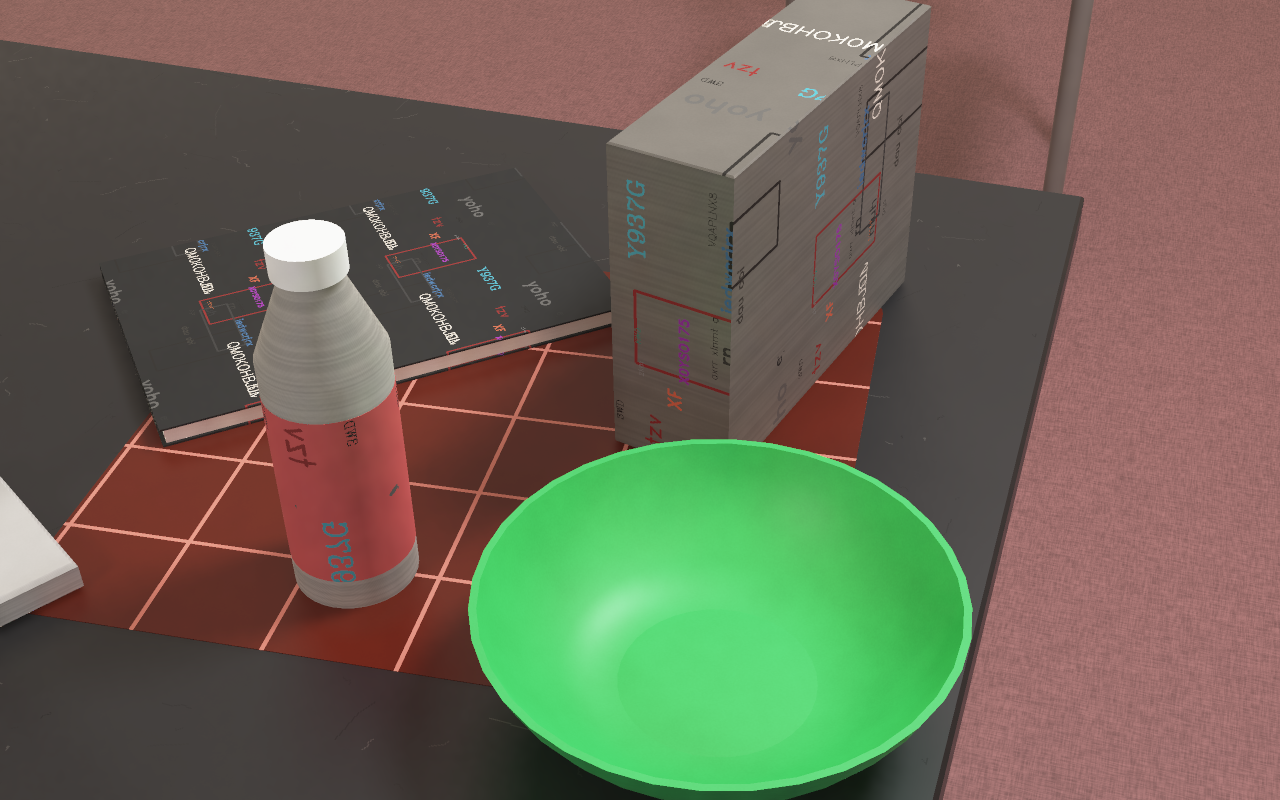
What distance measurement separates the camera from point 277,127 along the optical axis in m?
1.015

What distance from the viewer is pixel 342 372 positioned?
1.959ft

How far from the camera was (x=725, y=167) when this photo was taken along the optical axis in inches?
25.10

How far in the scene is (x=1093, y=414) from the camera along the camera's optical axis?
2045mm

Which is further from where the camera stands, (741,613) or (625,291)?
(625,291)

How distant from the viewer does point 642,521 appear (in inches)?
26.20

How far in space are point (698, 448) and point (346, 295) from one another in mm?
163

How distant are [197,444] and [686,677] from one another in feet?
0.905

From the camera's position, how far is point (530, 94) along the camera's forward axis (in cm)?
281.3

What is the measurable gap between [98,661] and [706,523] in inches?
9.95

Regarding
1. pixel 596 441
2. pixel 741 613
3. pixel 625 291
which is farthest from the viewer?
pixel 596 441

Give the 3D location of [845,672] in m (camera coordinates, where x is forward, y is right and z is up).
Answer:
(0.622, 0.080, -0.106)

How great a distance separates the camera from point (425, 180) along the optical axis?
0.957 m

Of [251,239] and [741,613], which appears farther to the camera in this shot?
[251,239]

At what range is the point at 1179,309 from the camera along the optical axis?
2.236 meters

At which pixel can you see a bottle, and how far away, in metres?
(333, 423), 0.606 metres

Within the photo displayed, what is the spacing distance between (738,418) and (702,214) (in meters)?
0.106

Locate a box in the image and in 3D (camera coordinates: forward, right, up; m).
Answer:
(762,219), at (0.668, 0.051, 0.075)

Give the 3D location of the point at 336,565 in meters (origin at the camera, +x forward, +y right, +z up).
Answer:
(0.649, -0.123, -0.067)
